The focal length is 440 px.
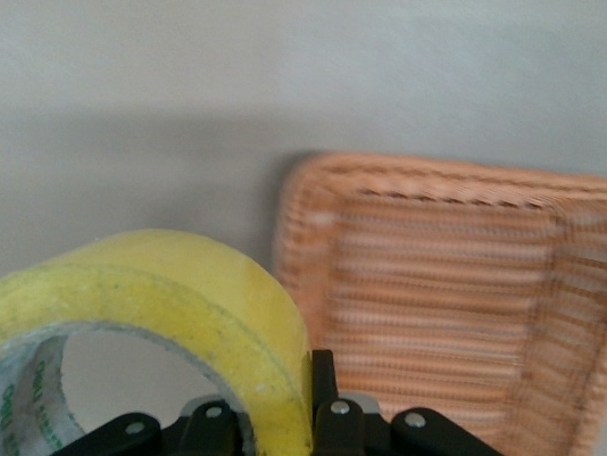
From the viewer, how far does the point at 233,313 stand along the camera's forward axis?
107mm

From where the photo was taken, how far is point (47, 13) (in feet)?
0.981

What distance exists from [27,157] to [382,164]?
26.2 centimetres

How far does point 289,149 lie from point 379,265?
11.2 cm

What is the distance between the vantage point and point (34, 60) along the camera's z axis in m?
0.309

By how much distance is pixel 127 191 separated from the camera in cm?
33.5

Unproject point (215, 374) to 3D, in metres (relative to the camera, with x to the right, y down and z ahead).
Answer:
(-0.021, 0.035, 0.108)

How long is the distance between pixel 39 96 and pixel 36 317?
10.71 inches

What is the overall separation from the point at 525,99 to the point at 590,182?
7.8 centimetres

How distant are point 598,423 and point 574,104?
0.755 feet

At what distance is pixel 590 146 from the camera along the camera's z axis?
312 mm

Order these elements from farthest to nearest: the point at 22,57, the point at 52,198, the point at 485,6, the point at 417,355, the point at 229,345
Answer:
the point at 417,355, the point at 52,198, the point at 22,57, the point at 485,6, the point at 229,345

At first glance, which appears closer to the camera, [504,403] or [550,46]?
[550,46]

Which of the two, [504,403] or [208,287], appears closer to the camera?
[208,287]

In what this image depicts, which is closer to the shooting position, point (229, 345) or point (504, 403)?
point (229, 345)

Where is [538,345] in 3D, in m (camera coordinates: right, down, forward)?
(0.187, 0.093, 0.345)

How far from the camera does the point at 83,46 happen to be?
30.5 centimetres

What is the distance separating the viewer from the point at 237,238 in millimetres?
343

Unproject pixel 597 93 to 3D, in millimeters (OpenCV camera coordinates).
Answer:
(209, -95, 301)

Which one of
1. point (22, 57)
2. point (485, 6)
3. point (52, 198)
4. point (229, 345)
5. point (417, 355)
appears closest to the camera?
point (229, 345)

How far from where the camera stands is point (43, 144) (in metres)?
0.327

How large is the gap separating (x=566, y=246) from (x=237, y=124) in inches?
10.22

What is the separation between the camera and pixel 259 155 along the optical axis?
1.060 feet
